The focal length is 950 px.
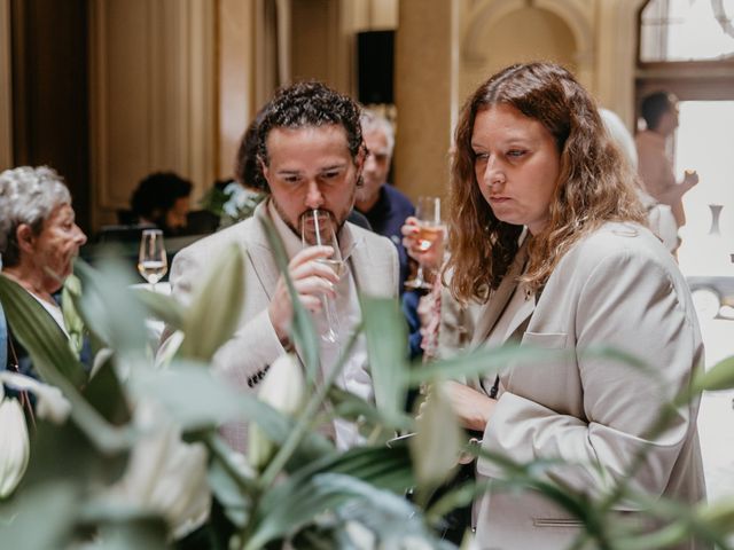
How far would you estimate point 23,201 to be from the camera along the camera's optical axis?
2951 millimetres

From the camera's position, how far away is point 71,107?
305 inches

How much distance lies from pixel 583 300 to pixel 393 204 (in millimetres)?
2790

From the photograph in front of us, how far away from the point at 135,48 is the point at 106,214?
140 cm

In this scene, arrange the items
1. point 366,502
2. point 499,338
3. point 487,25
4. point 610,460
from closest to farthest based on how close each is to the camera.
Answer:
1. point 366,502
2. point 610,460
3. point 499,338
4. point 487,25

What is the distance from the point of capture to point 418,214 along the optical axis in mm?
2998

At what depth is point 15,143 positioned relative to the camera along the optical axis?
7.12m

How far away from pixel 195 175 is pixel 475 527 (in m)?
6.51

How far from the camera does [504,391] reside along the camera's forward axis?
1607 millimetres

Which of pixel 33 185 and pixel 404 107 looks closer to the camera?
pixel 33 185

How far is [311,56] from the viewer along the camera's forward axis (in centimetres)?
1160

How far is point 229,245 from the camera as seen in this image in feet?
2.01

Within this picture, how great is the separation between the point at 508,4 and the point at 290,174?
11.7 meters

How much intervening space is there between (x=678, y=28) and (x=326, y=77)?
465cm

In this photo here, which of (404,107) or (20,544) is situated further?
(404,107)

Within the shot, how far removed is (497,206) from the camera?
1.65m

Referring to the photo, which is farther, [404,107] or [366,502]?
[404,107]

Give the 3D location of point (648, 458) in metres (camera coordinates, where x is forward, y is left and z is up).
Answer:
(1.43, -0.42, -0.28)

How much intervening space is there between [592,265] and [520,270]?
0.38 meters

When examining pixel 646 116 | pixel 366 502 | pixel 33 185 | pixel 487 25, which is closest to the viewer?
pixel 366 502

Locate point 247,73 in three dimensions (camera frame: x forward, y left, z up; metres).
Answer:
(8.35, 1.05, 1.77)

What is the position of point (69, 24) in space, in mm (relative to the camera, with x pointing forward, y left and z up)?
(7578, 2370, 1996)

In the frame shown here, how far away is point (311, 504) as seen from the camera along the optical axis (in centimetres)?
58
